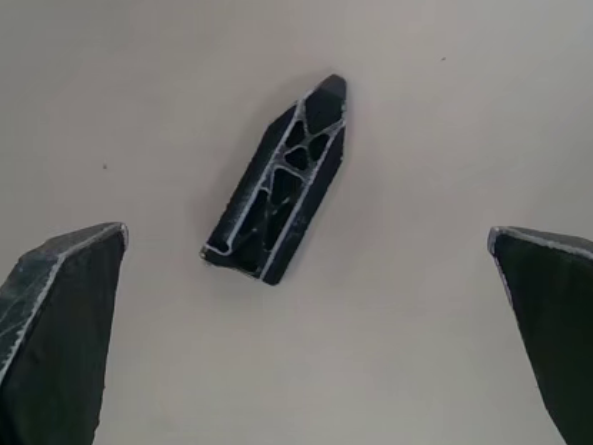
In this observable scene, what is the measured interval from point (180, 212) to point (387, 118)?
0.258 ft

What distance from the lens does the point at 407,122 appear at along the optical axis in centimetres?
18.8

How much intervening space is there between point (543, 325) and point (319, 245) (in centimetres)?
10.6

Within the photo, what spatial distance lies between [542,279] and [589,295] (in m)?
0.01

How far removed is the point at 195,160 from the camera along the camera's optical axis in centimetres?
19.7

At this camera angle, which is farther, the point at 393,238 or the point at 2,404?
the point at 393,238

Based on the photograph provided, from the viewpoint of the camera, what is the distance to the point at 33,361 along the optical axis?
0.208ft

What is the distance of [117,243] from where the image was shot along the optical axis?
0.323ft

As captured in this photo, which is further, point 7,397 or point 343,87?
point 343,87

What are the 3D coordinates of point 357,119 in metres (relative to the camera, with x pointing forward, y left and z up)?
(0.190, -0.021, 0.035)

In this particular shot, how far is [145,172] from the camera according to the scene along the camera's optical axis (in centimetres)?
19.9

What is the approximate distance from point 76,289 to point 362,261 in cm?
12.4

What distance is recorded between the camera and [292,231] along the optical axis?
0.18 metres

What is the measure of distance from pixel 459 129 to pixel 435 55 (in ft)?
0.09

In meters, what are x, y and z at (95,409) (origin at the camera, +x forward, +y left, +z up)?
(0.084, 0.030, -0.028)

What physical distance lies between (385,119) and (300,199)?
0.131ft

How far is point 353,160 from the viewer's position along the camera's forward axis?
0.19m

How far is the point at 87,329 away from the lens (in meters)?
0.08

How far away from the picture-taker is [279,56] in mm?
193

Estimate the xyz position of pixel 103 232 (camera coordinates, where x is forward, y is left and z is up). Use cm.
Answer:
(9.2, 3.2, -0.2)

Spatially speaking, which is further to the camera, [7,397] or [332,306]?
[332,306]
